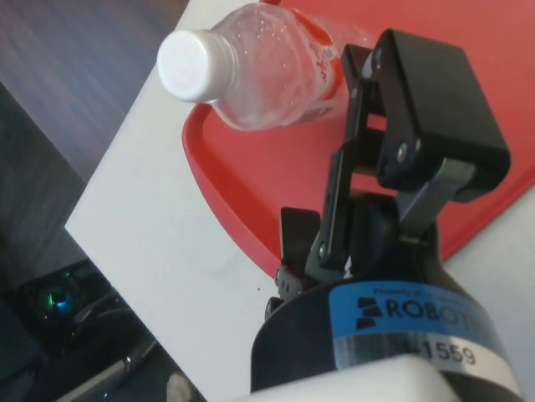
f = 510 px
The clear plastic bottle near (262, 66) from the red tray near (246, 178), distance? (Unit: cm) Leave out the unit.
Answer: 25.1
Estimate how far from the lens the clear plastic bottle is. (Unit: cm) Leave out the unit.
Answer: 25.3
